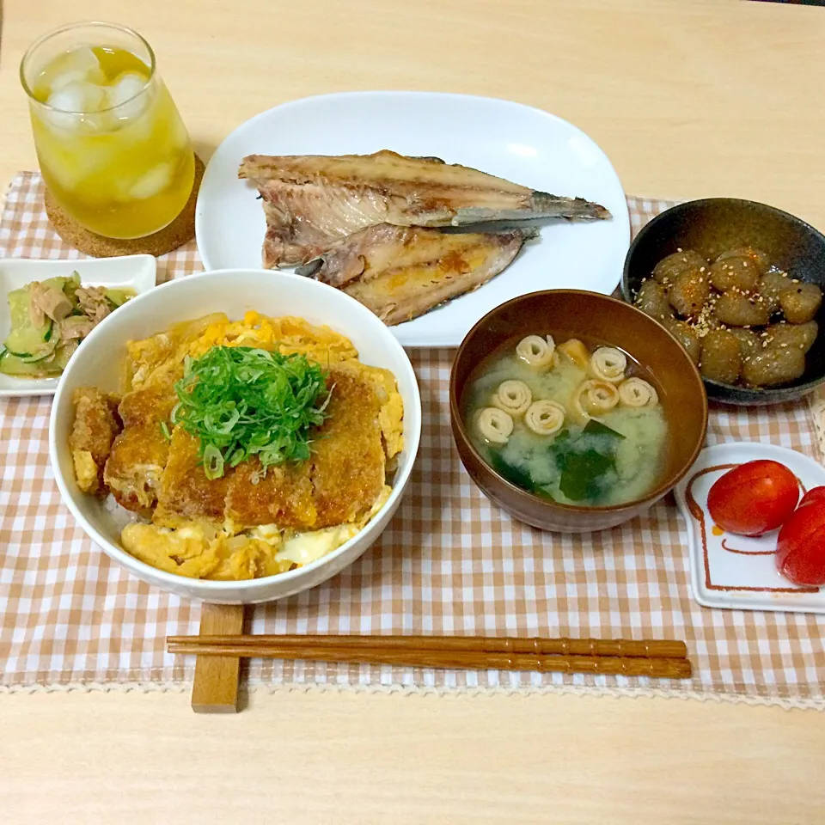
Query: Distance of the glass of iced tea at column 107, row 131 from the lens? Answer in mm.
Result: That's 513 millimetres.
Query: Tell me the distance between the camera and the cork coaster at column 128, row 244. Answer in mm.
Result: Around 564 millimetres.
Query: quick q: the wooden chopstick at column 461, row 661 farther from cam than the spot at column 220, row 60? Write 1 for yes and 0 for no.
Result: 0
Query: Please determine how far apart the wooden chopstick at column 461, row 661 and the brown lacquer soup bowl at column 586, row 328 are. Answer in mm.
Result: Roughly 164 millimetres in a straight line.
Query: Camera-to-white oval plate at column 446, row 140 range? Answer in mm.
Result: I'd estimate 612 millimetres.
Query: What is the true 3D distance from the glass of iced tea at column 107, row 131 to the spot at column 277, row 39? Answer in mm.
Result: approx 176 millimetres
